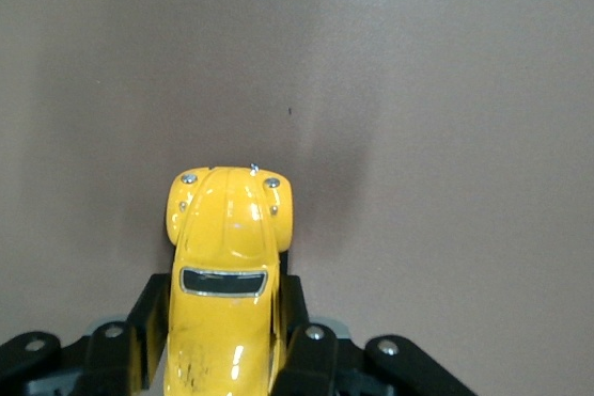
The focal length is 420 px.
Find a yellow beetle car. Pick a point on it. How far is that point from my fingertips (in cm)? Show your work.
Where the fingertips would meet: pixel (227, 298), depth ≈ 16.4 cm
Yellow beetle car: pixel (229, 215), depth ≈ 14.1 cm
Forward = object depth - fingertip depth = 14.1 - 16.4 = -2.3 cm
Right of the fingertips ≈ 0.2 cm
Down from the fingertips ≈ -3.7 cm
Distance = √(forward² + right² + down²) = √((-2.3)² + 0.2² + (-3.7)²) = 4.4 cm
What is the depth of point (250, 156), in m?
0.169
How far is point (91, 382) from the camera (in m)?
0.090
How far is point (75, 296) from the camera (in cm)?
17.1
